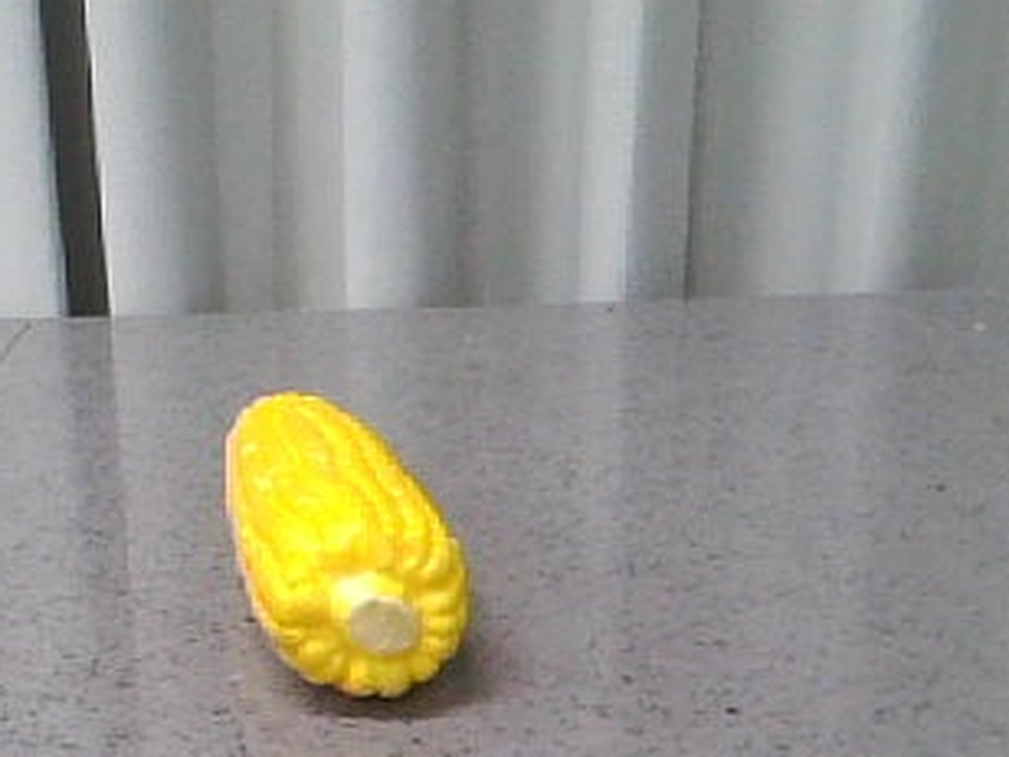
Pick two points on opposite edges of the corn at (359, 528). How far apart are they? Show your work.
Actual size ≈ 5.0 cm
Edges: (251, 601), (420, 489)
Size in pixels = sqrt((420 - 251)^2 + (601 - 489)^2) = 203 px
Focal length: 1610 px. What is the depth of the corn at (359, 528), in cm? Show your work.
Depth = focal length * actual size / size in pixels = 1610 * 5.0 / 203 = 39.7 cm
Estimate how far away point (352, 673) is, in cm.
36.5
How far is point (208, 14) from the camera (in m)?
0.72
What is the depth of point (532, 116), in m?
0.73
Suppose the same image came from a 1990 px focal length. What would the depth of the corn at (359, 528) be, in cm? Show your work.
Depth = focal length * actual size / size in pixels = 1990 * 5.0 / 203 = 49.0 cm
